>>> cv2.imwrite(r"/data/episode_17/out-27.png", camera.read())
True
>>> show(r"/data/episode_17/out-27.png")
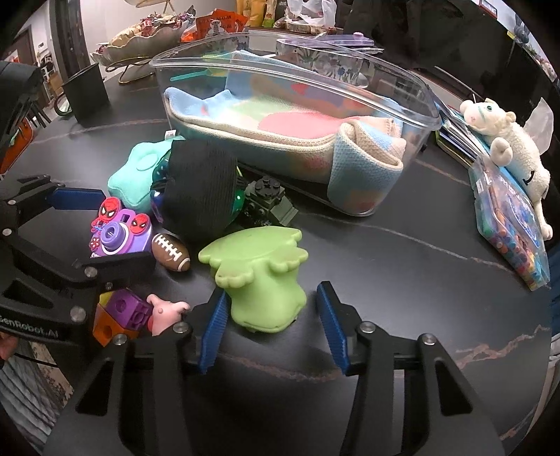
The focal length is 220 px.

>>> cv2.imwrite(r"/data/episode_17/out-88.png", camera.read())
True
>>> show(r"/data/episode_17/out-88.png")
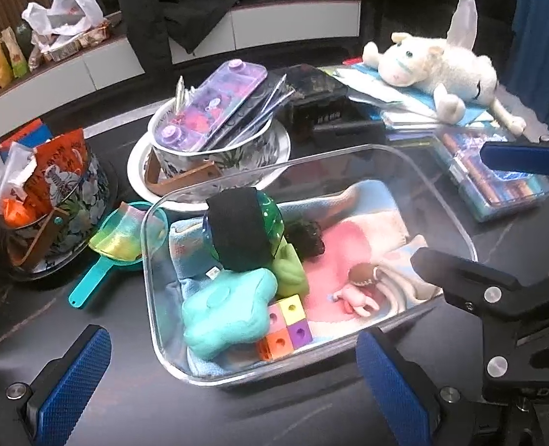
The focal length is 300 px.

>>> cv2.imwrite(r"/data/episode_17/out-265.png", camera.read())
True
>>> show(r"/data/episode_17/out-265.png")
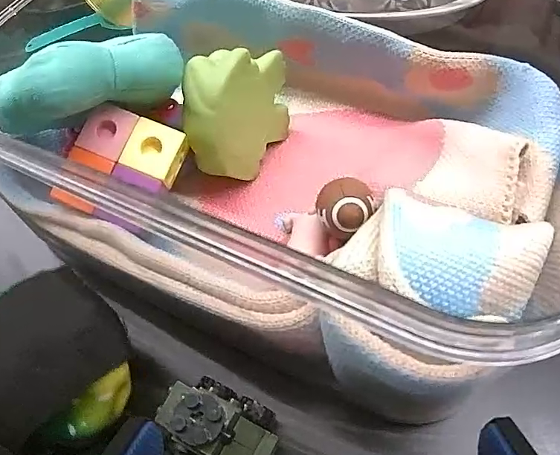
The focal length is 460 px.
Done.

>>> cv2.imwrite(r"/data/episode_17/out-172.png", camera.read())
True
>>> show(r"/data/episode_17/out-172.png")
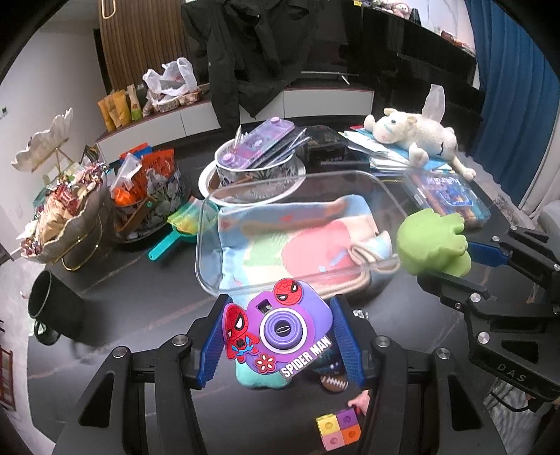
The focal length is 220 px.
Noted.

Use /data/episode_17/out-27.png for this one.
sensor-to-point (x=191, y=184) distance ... 10.3cm
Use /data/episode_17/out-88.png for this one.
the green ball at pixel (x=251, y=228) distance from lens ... 20.4cm
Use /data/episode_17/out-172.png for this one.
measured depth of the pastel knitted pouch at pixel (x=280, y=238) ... 31.2cm
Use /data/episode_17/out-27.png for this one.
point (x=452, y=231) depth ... 15.4cm
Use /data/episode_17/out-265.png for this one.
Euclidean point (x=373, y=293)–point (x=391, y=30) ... 14.6cm
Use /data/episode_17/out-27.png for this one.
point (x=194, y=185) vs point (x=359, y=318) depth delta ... 2.1cm
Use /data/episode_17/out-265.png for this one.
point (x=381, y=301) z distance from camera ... 7.9cm
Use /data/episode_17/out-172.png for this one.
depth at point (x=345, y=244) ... 28.0cm
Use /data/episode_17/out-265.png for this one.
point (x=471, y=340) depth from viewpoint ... 7.3cm
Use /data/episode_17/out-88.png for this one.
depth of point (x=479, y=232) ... 31.5cm
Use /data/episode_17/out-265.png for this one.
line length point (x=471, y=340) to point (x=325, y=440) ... 8.9cm
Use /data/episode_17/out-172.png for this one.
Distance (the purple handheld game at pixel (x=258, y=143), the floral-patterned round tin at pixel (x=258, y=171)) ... 8.0cm
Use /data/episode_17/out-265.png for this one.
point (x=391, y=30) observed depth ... 18.2cm
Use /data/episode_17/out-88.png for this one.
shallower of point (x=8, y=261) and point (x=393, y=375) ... point (x=393, y=375)
